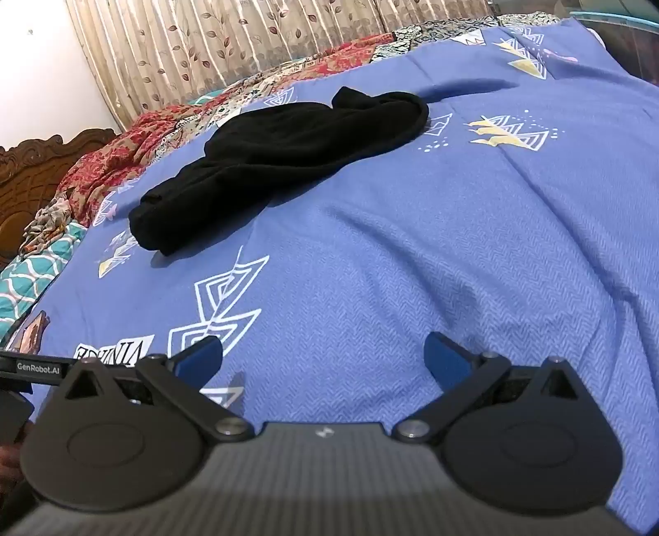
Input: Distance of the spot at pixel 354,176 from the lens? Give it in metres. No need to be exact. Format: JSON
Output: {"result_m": 0.30}
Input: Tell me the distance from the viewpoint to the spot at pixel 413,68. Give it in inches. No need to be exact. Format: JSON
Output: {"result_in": 18}
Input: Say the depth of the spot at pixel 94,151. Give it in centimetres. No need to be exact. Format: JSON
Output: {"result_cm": 116}
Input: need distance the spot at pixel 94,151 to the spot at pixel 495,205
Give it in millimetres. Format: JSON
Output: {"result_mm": 1685}
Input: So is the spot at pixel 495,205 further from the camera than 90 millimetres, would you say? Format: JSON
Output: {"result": true}
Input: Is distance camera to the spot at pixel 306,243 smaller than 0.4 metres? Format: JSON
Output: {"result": true}
